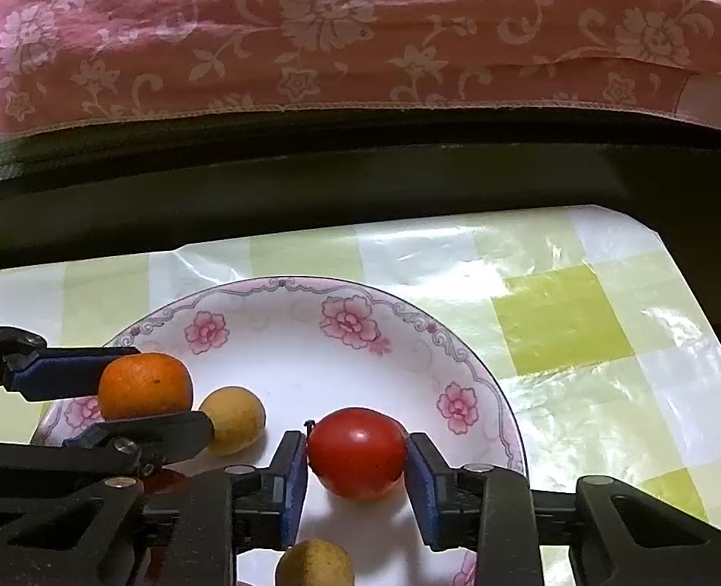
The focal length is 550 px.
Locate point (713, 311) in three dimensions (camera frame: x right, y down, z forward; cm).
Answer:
(25.0, 1.1, 32.9)

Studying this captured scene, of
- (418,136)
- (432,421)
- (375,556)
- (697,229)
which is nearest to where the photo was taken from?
(375,556)

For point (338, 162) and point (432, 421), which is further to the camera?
point (338, 162)

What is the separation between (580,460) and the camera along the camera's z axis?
0.187m

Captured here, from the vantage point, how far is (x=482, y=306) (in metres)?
0.243

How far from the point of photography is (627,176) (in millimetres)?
267

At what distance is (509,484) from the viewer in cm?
9.4

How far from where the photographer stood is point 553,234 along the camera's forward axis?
264mm

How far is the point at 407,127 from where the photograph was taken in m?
0.263

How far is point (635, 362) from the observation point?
21.2cm

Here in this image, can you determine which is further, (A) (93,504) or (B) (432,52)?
(B) (432,52)

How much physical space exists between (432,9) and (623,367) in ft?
0.590

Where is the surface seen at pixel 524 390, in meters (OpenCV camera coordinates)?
(0.066, 0.039, 0.213)

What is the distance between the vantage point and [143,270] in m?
0.273

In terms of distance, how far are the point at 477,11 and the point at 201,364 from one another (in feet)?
0.662

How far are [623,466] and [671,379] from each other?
1.89 inches

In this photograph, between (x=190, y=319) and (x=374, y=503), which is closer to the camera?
(x=374, y=503)

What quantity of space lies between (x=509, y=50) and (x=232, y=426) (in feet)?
0.678

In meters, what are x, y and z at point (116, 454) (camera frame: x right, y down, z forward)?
(-0.066, 0.043, 0.133)

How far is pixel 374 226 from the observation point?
277 millimetres

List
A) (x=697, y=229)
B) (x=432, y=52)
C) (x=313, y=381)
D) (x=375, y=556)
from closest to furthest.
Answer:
(x=375, y=556)
(x=313, y=381)
(x=432, y=52)
(x=697, y=229)

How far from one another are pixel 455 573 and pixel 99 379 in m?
0.135

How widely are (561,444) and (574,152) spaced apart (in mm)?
149
